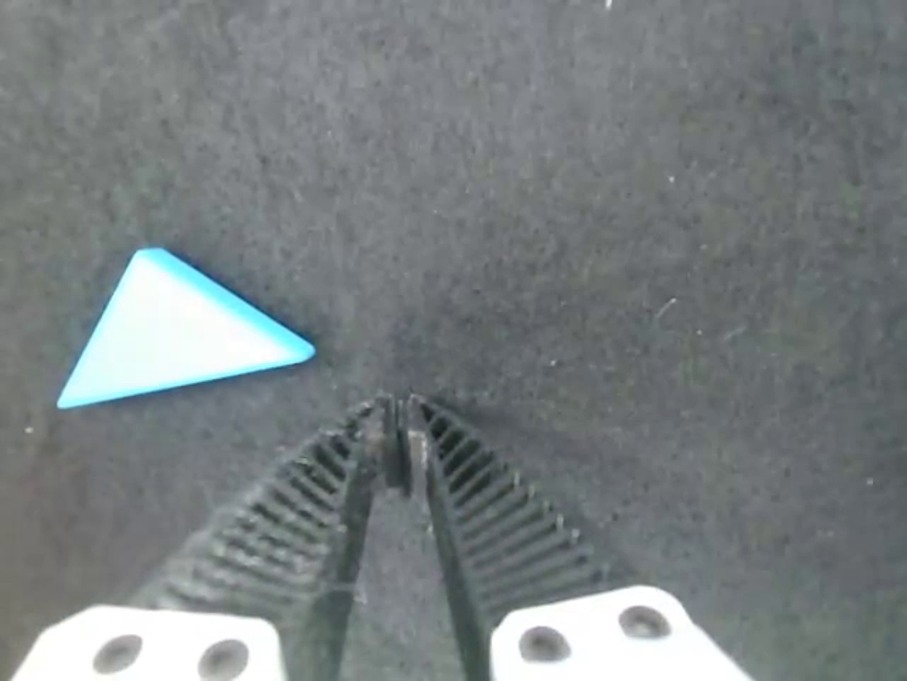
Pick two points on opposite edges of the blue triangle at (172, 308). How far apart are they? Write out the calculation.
Physical size ~ 2.5 cm
Edges: (161, 248), (187, 384)
Size in the image = sqrt((187 - 161)**2 + (384 - 248)**2) = 138 px
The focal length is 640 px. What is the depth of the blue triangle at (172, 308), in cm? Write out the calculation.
Distance from the camera = focal length * physical size / size in the image = 640 * 2.5 / 138 = 11.6 cm
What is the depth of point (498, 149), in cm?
11.2
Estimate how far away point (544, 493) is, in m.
0.10
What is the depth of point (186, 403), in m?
0.12
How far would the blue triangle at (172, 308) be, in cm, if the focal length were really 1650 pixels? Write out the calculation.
Distance from the camera = focal length * physical size / size in the image = 1650 * 2.5 / 138 = 29.9 cm
